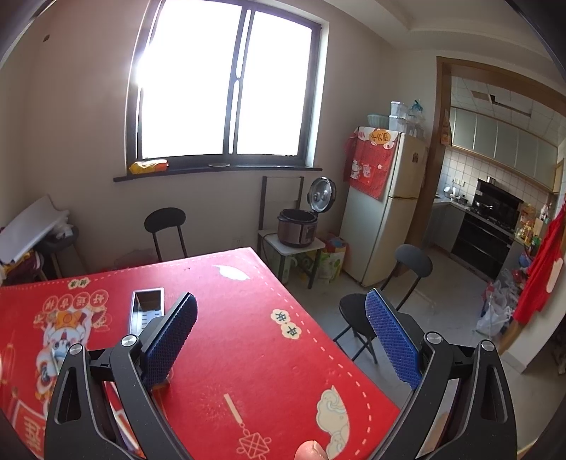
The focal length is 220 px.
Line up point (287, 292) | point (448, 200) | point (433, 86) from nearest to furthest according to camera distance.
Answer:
point (287, 292), point (433, 86), point (448, 200)

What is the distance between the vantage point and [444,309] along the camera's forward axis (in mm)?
1600

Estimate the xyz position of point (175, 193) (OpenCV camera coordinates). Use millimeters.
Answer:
(-672, -271, 1292)

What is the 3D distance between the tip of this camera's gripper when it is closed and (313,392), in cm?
38.5

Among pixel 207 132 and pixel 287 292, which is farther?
pixel 207 132

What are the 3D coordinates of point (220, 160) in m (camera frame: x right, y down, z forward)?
(-0.421, -0.541, 1.480)

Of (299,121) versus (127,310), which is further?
(299,121)

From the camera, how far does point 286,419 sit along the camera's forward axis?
0.31 meters

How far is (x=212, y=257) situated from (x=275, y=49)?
162.7cm

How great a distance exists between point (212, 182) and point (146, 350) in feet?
4.75

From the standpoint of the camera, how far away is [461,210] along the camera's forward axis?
231.0 centimetres

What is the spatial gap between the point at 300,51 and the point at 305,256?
69.70 inches

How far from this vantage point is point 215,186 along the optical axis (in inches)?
55.95

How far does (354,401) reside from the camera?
0.34 meters

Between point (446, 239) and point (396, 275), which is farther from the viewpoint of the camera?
point (446, 239)

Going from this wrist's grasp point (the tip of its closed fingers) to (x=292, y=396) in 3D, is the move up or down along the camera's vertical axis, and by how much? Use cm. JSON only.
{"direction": "down", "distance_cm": 29.2}

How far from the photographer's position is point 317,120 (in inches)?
63.42

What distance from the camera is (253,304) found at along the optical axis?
603mm

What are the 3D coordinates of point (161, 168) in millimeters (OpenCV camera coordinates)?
(-725, -411, 1164)

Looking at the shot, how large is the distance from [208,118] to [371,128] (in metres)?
1.26

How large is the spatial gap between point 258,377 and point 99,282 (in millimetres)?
612

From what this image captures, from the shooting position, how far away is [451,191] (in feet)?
8.76

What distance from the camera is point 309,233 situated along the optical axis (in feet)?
4.92

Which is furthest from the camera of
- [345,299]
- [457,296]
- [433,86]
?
[457,296]

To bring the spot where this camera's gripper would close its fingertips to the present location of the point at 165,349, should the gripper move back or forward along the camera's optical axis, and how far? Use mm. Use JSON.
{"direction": "back", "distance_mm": 54}

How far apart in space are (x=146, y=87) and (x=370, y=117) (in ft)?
5.59

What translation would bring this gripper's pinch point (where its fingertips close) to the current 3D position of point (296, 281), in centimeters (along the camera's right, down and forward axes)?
(15.3, 36.2, 175.4)
